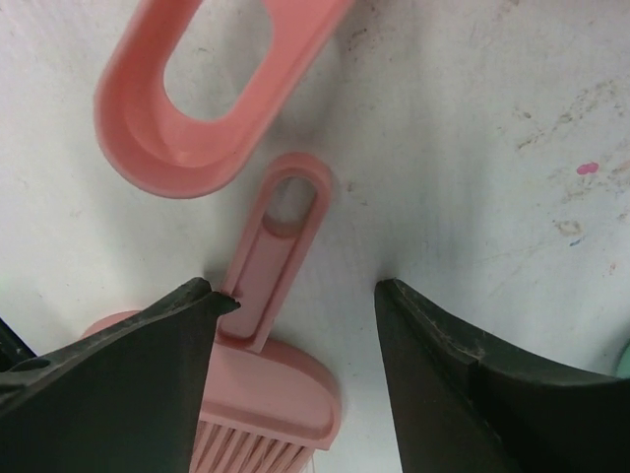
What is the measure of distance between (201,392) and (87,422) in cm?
6.9

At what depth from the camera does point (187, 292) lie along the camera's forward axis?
0.409 ft

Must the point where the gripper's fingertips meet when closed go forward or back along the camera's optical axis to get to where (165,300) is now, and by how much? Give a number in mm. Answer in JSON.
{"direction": "back", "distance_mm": 33}

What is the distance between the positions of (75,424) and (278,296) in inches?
3.55

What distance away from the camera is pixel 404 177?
0.125 metres

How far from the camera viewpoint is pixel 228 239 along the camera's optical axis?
140 mm

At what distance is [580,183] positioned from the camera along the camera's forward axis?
0.124 meters

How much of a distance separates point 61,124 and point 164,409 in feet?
0.274

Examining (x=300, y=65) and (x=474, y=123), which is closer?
(x=300, y=65)

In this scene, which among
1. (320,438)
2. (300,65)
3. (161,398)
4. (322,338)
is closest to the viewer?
(300,65)

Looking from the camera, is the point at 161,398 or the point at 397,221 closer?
the point at 161,398

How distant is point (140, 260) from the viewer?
147 millimetres

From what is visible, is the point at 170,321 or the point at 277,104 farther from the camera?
the point at 170,321

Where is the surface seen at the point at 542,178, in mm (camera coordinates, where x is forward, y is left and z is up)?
(124, -65, 16)

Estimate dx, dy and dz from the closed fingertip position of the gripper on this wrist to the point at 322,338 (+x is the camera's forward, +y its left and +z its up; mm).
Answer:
(18, -10, -22)

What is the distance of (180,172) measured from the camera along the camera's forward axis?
7.4 centimetres

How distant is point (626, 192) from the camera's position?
0.125 m

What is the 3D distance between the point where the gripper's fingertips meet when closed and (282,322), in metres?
0.021

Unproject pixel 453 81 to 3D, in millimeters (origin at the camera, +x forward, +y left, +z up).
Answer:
(108, -35, 39)

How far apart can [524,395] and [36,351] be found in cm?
19.6

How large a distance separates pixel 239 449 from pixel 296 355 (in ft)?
0.230

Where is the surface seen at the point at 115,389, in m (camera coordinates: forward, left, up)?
(0.071, 0.034, -0.026)

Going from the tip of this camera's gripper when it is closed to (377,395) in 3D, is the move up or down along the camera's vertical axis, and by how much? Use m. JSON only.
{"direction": "down", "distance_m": 0.052}

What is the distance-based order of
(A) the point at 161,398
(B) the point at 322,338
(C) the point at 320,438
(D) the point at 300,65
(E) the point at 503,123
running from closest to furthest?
(D) the point at 300,65, (A) the point at 161,398, (E) the point at 503,123, (B) the point at 322,338, (C) the point at 320,438

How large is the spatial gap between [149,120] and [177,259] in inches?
3.19

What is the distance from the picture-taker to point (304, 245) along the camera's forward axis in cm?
13.5

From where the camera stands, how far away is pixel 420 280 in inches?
5.82
